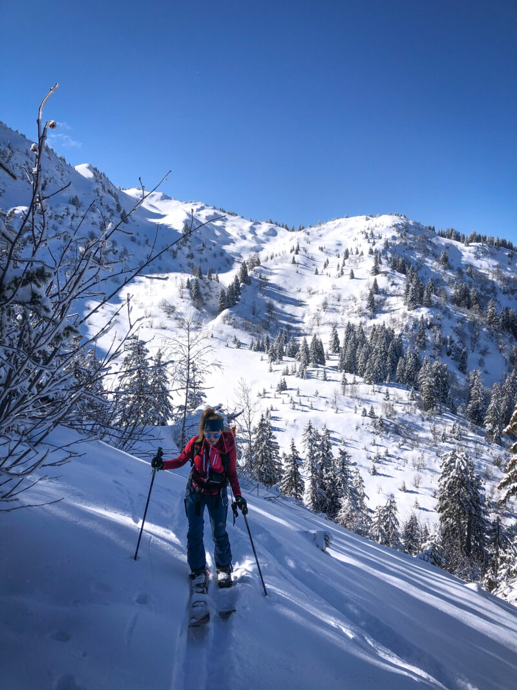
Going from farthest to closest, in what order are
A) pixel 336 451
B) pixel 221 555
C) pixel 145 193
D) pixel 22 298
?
pixel 336 451, pixel 221 555, pixel 145 193, pixel 22 298

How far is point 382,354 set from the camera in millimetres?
78125

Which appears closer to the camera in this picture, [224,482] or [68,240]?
[68,240]

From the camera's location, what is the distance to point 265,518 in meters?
5.39

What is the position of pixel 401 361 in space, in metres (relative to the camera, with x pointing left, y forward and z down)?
(-35.24, 74.81, 3.98)

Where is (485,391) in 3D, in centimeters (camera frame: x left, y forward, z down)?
(-5320, 7138, 1093)

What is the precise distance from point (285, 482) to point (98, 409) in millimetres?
24112

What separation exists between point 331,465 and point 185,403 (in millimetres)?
20509

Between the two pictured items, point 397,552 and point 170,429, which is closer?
point 397,552

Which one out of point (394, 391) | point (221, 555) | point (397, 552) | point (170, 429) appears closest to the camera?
point (221, 555)

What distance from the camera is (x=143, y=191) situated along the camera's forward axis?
2.05 meters

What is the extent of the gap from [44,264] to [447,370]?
88.7m

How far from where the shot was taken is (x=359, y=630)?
3.12 metres

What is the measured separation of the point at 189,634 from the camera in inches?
97.0

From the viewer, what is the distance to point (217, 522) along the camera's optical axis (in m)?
3.30

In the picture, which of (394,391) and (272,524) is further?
(394,391)

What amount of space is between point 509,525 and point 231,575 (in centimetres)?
4080

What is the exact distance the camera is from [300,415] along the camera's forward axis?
53906 millimetres

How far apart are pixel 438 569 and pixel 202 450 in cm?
1008

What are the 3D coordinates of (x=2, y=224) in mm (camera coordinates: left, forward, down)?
(1415, 1679, -664)

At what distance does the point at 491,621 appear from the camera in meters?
5.00

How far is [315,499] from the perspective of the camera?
24.9 m

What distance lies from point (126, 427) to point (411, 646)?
381cm
